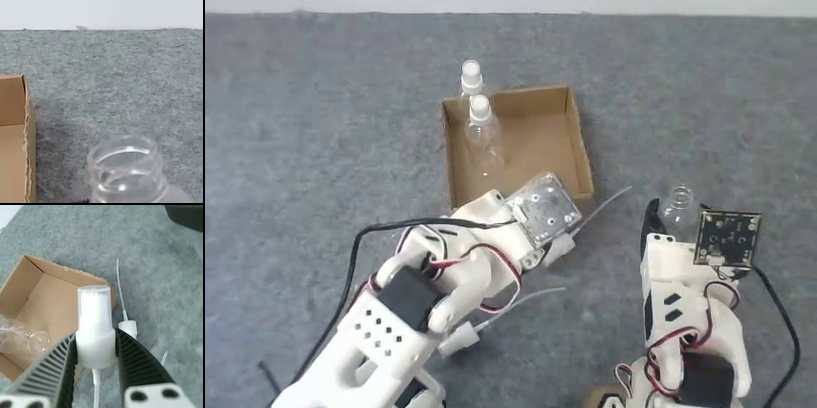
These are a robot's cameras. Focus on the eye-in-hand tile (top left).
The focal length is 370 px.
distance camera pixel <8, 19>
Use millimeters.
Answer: 506 mm
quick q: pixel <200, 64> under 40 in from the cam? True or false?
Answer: true
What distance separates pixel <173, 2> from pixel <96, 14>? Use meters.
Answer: 0.100 m
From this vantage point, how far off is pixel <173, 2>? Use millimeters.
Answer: 482 mm
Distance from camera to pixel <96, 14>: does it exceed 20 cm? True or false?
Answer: true
